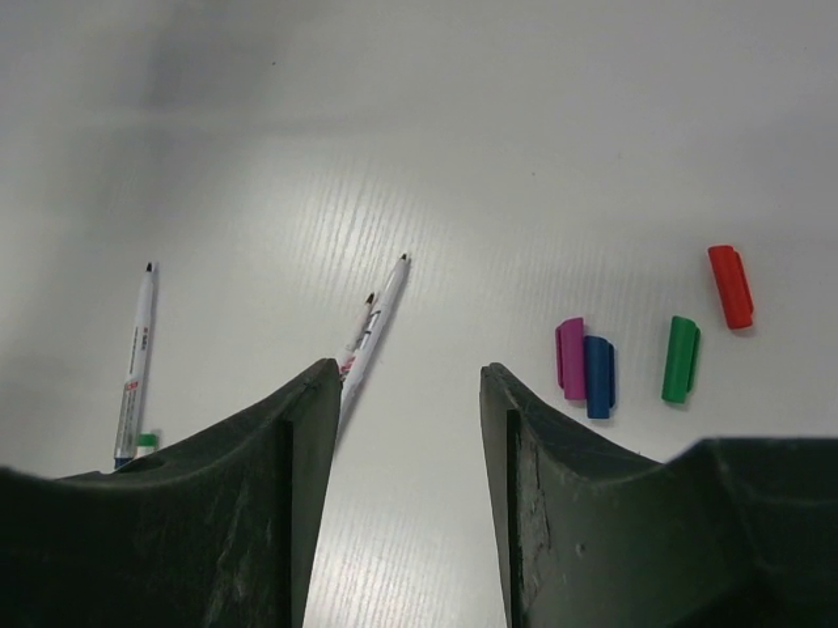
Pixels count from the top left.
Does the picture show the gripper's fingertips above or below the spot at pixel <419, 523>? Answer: The gripper's fingertips appear above the spot at pixel <419, 523> in the picture.
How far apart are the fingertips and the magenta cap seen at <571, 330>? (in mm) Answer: It measures 137 millimeters.
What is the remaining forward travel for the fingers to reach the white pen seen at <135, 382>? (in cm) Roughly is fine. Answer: Still 9 centimeters.
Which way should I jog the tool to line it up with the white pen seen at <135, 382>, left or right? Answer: For the white pen seen at <135, 382>, it's left.
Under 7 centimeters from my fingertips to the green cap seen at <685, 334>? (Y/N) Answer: N
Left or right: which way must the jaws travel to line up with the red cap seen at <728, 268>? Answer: Right, as far as I can tell.
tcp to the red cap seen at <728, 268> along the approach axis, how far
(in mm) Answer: 94 millimeters ahead.
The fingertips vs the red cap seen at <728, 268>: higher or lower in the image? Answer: In the image, the fingertips appear lower than the red cap seen at <728, 268>.
